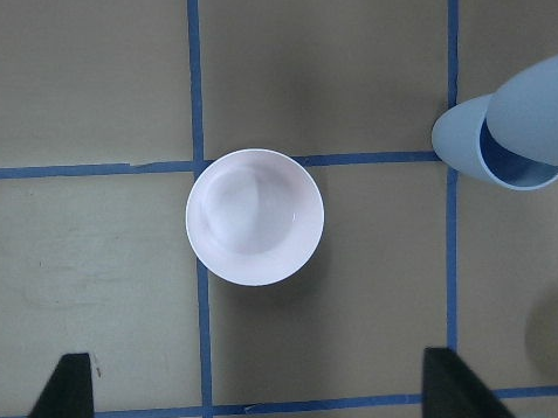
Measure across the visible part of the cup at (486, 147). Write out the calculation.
Actual size ~ 9.4 cm
Edges: (449, 110), (528, 189)
Size in the image = sqrt((528 - 449)**2 + (189 - 110)**2) = 112 px
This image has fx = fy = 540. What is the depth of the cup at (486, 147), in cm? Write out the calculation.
Depth = focal length * actual size / size in the image = 540 * 9.4 / 112 = 45.3 cm
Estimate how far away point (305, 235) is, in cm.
48.0
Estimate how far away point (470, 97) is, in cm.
50.6
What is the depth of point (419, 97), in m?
0.504
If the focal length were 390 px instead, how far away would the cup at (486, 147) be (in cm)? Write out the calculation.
Depth = focal length * actual size / size in the image = 390 * 9.4 / 112 = 32.7 cm
